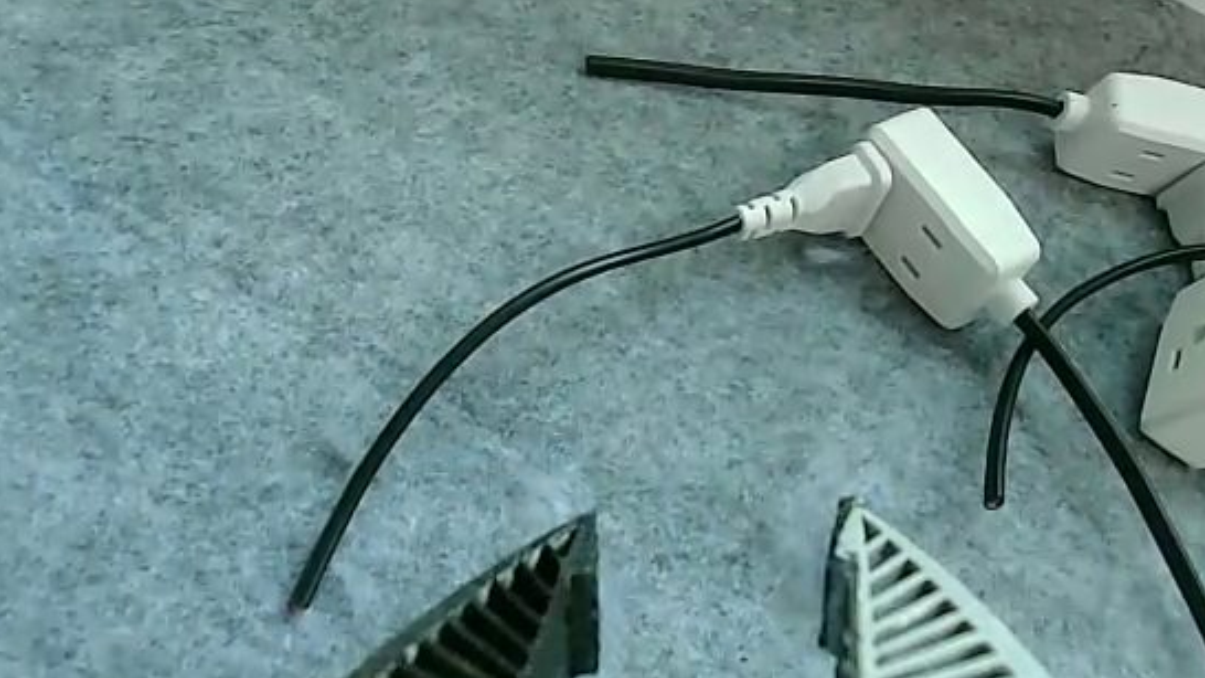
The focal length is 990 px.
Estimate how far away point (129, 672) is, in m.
0.167
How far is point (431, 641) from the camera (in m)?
0.108
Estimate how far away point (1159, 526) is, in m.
0.217
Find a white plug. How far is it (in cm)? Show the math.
Position in the image: (1137, 133)
Opposite edges: (1149, 193), (1165, 79)
Apparent span = √((1165 - 1149)² + (193 - 79)²) = 115 px
Real span ≈ 3.1 cm
Distance from the camera = focal length · real span / apparent span = 990 · 3.1 / 115 = 26.7 cm
